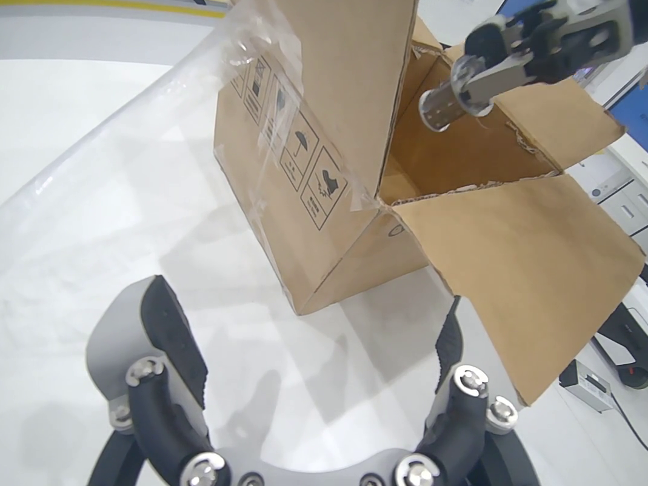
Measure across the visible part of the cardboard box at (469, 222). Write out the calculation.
Actual span ≈ 29.6 cm
Endpoints: (257, 60), (600, 323)
Span in the image = sqrt((600 - 257)^2 + (323 - 60)^2) = 432 px
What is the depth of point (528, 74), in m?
0.217
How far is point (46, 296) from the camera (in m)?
0.224
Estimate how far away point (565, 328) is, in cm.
15.9
